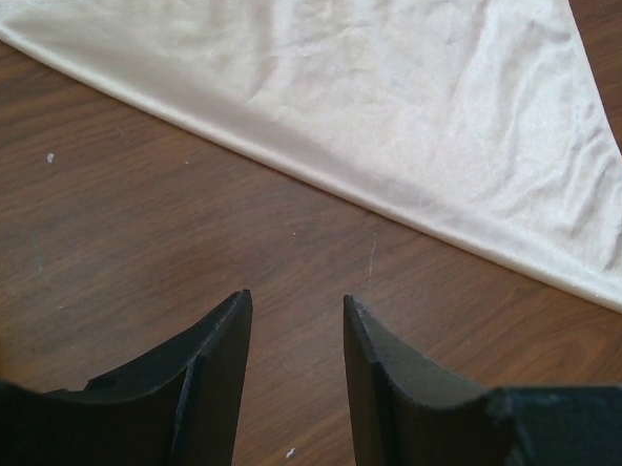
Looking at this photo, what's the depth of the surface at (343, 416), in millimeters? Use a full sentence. The distance from the camera to the surface at (343, 416) is 321 millimeters.
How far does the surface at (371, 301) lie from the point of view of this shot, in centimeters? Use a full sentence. The distance from the camera to the surface at (371, 301) is 32.9 centimeters.
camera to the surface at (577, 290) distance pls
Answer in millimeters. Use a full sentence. The surface at (577, 290) lies at roughly 374 millimeters from the camera.
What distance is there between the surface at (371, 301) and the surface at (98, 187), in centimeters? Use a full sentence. The distance separating the surface at (371, 301) and the surface at (98, 187) is roughly 21.9 centimeters.
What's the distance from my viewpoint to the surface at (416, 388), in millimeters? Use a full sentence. Looking through the camera, the surface at (416, 388) is about 68 millimeters away.
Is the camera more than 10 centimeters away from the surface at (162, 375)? no
